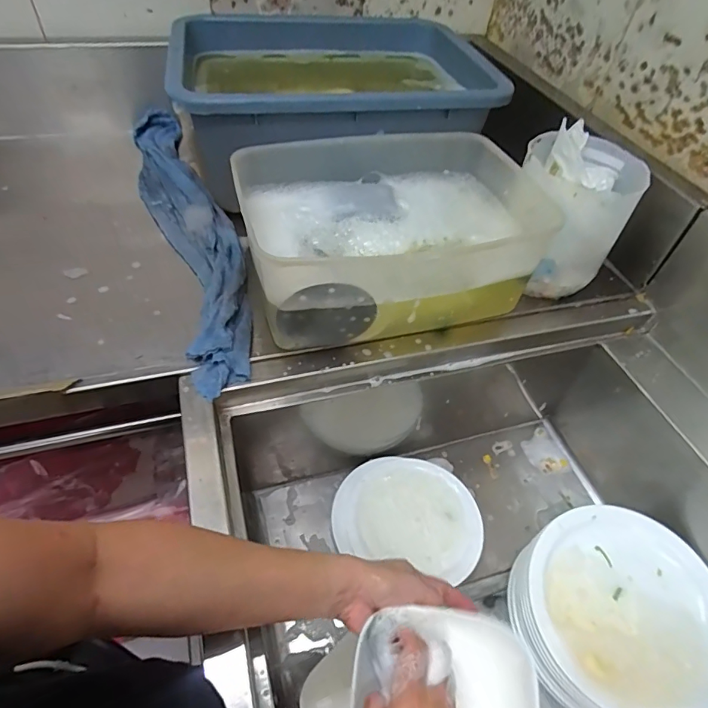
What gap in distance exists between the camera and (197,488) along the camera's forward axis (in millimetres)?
466

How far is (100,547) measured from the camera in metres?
0.304

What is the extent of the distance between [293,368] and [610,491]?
565mm

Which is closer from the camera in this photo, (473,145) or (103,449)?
(473,145)

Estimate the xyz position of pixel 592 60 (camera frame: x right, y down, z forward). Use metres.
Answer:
(0.402, -0.496, 0.781)

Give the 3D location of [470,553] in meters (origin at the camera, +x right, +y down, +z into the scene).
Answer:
(0.157, 0.270, 0.626)

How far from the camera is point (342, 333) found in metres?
0.566

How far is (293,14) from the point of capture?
900mm

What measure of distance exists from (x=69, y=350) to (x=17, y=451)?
179 mm

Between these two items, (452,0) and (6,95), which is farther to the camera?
(452,0)

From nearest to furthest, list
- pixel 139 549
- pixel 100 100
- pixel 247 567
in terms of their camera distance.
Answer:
pixel 139 549 → pixel 247 567 → pixel 100 100

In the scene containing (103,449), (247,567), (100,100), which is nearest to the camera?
(247,567)

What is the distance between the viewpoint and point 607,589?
57.0 cm

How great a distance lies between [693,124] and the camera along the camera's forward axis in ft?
2.107

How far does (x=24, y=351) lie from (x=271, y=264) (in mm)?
353

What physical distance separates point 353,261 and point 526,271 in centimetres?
23.6

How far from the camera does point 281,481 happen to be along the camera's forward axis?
2.333 feet

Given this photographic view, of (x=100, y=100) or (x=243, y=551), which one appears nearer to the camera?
(x=243, y=551)

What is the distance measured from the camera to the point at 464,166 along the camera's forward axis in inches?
26.67

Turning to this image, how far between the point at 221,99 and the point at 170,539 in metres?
0.542

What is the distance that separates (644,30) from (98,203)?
1048mm

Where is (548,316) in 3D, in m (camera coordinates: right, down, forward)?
(0.276, -0.054, 0.660)

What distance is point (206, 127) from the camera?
0.639m
